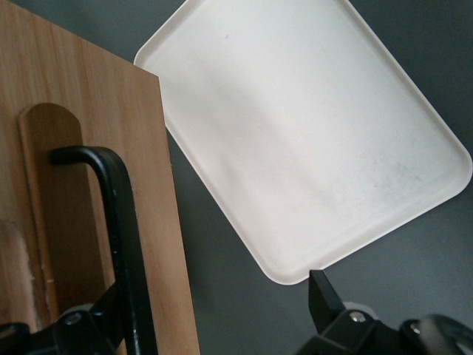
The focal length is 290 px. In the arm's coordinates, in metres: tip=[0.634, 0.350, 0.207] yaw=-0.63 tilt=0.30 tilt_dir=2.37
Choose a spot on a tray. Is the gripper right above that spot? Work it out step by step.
Tray: at (315, 144)
Where the gripper would land: (283, 204)
Offset right in the picture ~ 0.040 m
Offset up in the picture ~ 0.075 m
Picture right, in the arm's axes = (cos(yaw), sin(yaw)) = (cos(-0.63), sin(-0.63)) = (0.808, -0.589)
Picture up, in the arm's axes = (-sin(yaw), cos(yaw)) = (0.589, 0.808)
Move = offset right * picture right + offset up * picture up = 0.040 * (0.808, -0.589) + 0.075 * (0.589, 0.808) = (0.076, 0.037) m
New position = tip + move = (0.634, 0.350) + (0.076, 0.037) = (0.710, 0.387) m
Length of the move = sqrt(0.076**2 + 0.037**2) = 0.085 m
Lined up (within 0.02 m)? 0.085 >= 0.02, so no
